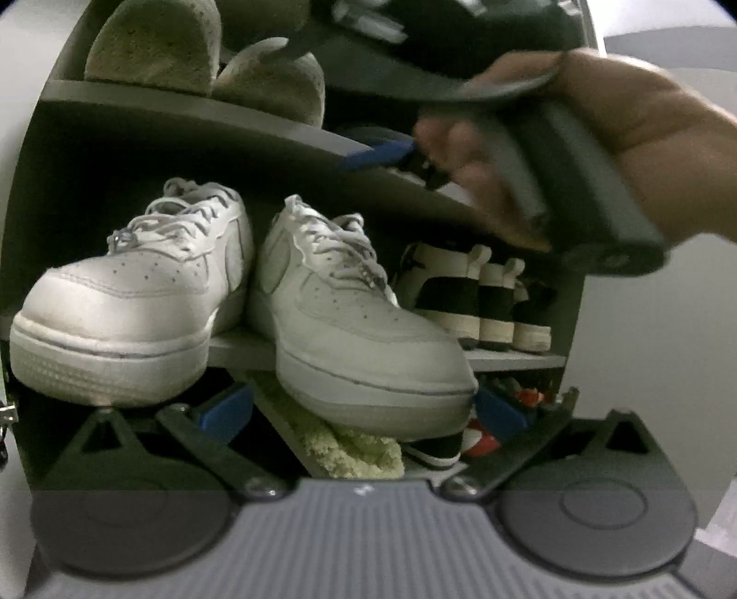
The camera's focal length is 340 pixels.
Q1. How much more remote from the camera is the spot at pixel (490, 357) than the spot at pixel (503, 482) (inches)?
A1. 13.0

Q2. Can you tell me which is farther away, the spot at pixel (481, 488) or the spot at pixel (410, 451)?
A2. spot at pixel (410, 451)

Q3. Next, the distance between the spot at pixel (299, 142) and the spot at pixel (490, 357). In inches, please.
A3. 12.4

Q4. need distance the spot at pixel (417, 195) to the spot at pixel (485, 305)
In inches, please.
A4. 7.4

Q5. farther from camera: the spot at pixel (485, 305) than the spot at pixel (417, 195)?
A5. yes

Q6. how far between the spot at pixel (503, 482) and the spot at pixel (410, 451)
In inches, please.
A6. 16.0

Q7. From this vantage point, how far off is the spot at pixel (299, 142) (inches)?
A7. 8.9

